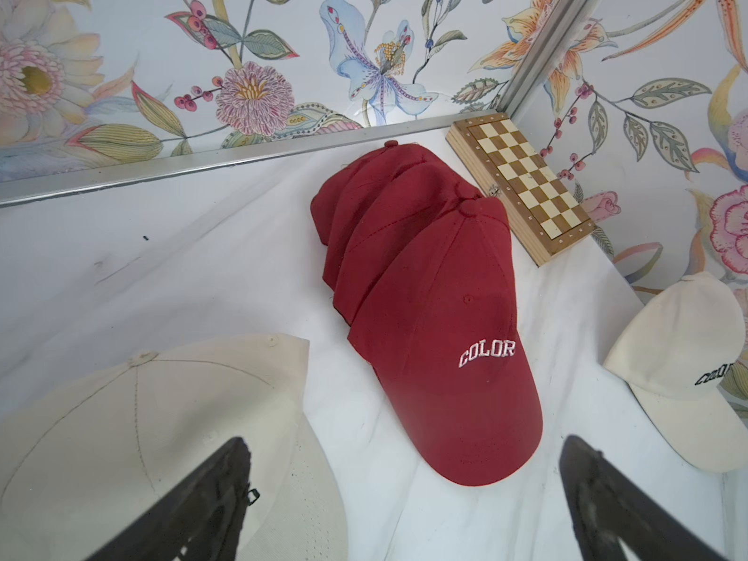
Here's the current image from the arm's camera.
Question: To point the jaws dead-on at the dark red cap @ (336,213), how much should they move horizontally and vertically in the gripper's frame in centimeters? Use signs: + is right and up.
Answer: -6.5, 0.2

